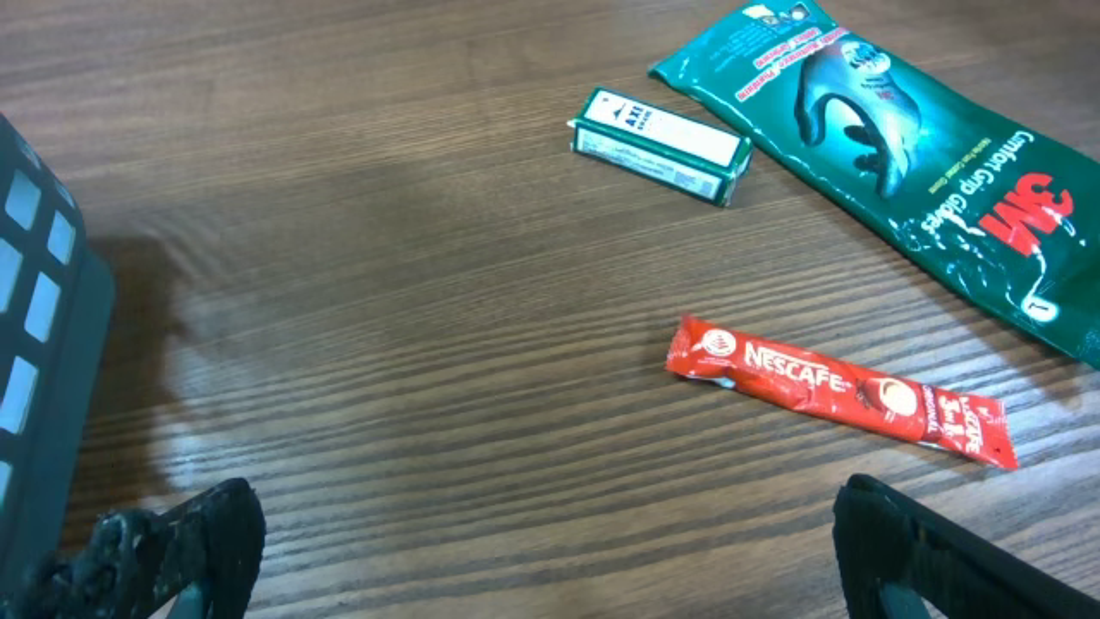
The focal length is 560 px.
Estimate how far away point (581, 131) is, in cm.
31.1
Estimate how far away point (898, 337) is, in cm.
27.2
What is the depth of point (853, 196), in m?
0.303
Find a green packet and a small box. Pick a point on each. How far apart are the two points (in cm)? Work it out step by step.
Green packet: at (965, 186), depth ≈ 30.3 cm
Small box: at (631, 134), depth ≈ 30.1 cm
Difference across the image ≈ 18.6 cm
Depth difference = 30.3 − 30.1 = 0.2 cm
Distance = √(difference across the image² + depth difference²) = √(18.6² + 0.2²) = 18.6 cm
